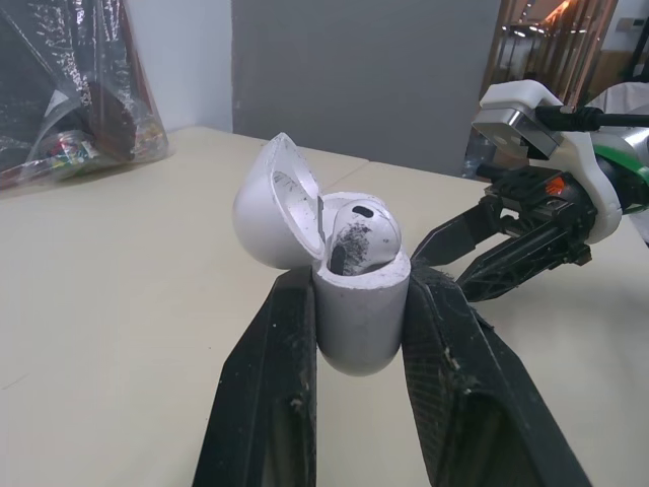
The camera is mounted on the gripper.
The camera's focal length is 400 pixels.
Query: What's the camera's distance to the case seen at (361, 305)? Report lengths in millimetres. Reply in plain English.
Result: The case seen at (361, 305) lies at roughly 76 mm from the camera.
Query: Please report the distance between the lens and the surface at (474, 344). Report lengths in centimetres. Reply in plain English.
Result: The surface at (474, 344) has a depth from the camera of 6.5 cm.
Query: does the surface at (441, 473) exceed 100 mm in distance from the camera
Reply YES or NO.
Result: NO
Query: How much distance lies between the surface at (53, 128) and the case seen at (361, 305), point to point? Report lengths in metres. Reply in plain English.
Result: Measured in 3D, the distance from the surface at (53, 128) to the case seen at (361, 305) is 0.517 m.
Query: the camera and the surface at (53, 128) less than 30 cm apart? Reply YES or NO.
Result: NO
